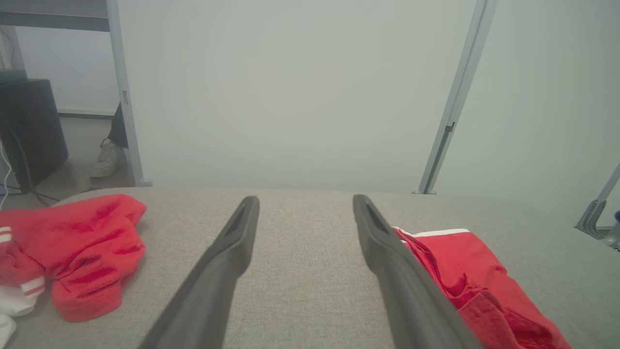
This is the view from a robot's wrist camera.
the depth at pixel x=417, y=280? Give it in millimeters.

64 mm.

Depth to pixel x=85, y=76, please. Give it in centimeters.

217.3 cm.

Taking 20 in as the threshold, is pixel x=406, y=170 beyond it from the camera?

Yes.

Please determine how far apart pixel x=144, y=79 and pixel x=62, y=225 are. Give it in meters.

0.529 m.

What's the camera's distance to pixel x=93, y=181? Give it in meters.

1.238 m.

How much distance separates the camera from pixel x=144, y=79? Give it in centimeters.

61.4 cm.

